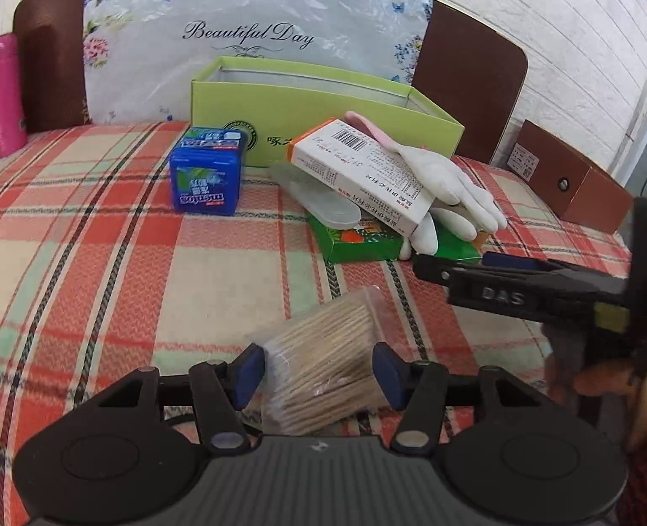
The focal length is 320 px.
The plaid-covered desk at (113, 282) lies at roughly 0.174 m from the camera.
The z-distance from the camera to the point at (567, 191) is 0.387 m.
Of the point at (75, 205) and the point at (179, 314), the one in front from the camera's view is the point at (179, 314).
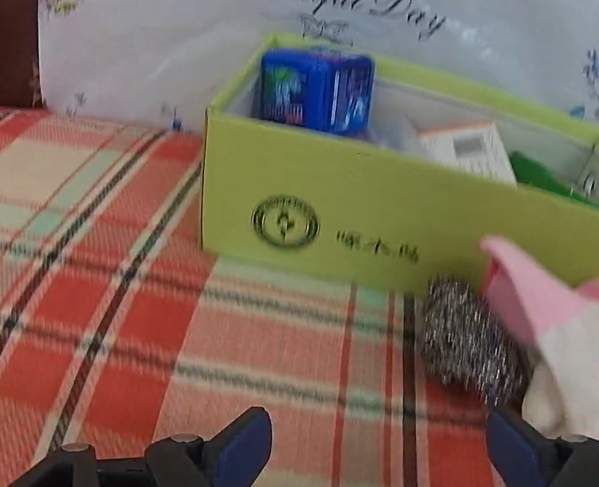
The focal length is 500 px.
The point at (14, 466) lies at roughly 0.168 m from the camera.
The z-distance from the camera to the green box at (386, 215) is 0.248 m.
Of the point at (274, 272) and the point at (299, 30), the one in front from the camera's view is the point at (274, 272).
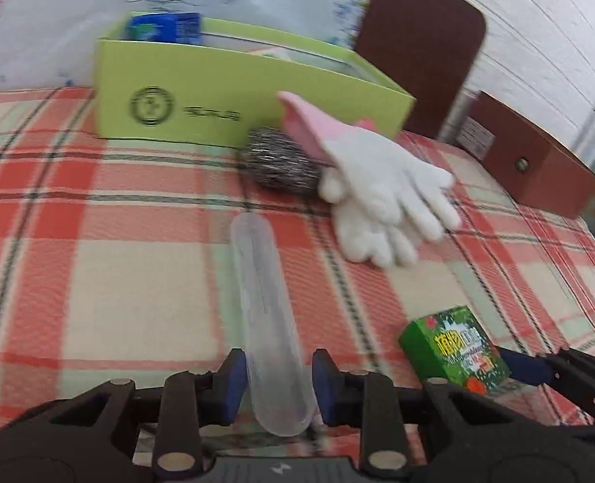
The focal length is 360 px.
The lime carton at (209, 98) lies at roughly 0.264 m from the camera.
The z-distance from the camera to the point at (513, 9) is 0.422 m.
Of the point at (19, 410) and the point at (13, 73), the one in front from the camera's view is the point at (19, 410).
